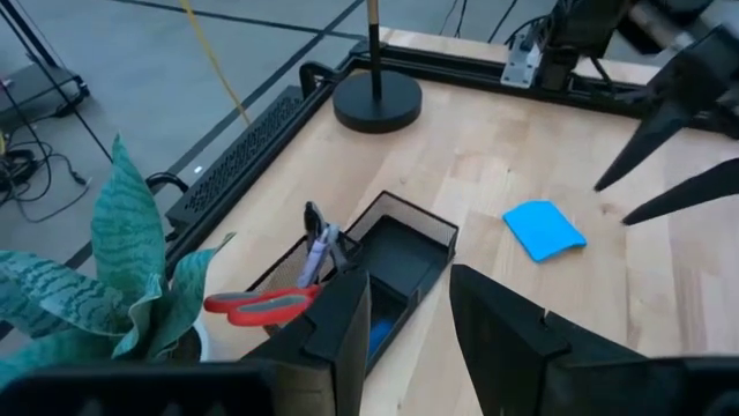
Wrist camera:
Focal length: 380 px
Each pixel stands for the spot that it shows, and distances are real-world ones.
**Question:** How far is it from point (174, 179) over to point (693, 296)? Use a full sentence.
**Answer:** The vector from point (174, 179) to point (693, 296) has a length of 163.5 cm.

**Question:** How far is it from point (597, 318) over to point (38, 88)? Use a full sentence.
**Answer:** The vector from point (597, 318) to point (38, 88) has a length of 290.9 cm.

**Question:** How far is it from point (599, 185) over to point (525, 287)? Use a full sentence.
**Answer:** The vector from point (599, 185) to point (525, 287) has a length of 21.9 cm.

**Question:** How far from the camera would you say point (32, 88) is? Tell me briefly.
**Answer:** Point (32, 88) is at a depth of 213.9 cm.

**Question:** Is it the case that point (174, 179) lies farther from the camera than point (597, 318)? Yes or no?
**Answer:** yes

**Question:** Estimate the camera's range to point (693, 296). Use a full sentence.
**Answer:** From where the picture was taken, point (693, 296) is about 40.1 cm away.

**Question:** Could you estimate how far point (599, 185) is from the camera? Tell me briefly.
**Answer:** Point (599, 185) lies at roughly 22.6 cm from the camera.

**Question:** i need the depth for point (525, 287)
Tell me briefly.
**Answer:** Measured from the camera, point (525, 287) is 41.8 cm away.

